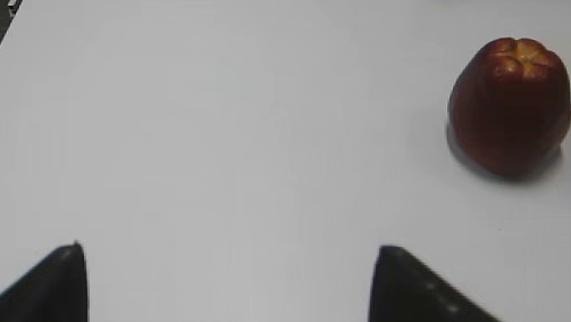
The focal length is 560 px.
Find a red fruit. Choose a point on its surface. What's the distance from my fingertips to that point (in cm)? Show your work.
Where the fingertips would meet: at (226, 302), depth ≈ 12.0 cm
Red fruit: at (511, 108), depth ≈ 32.5 cm
Forward = object depth - fingertip depth = 32.5 - 12.0 = 20.5 cm
Right of the fingertips ≈ 16.9 cm
Down from the fingertips ≈ -5.2 cm
Distance = √(forward² + right² + down²) = √(20.5² + 16.9² + (-5.2)²) = 27.1 cm
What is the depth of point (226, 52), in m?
0.464
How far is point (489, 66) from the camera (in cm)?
33.0
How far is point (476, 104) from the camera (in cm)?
33.9
